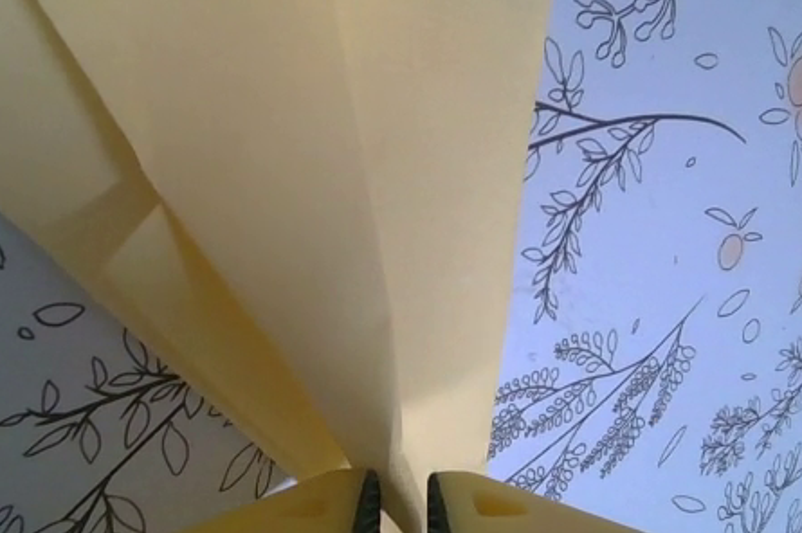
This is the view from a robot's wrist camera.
### In image terms, is the folded paper at (258, 171) left of the end effector?
yes

### How much up-down offset separates the folded paper at (258, 171) from the TCP's approach line in the tool frame, in metres? Reply in plain English.
Jog 0.04 m up.

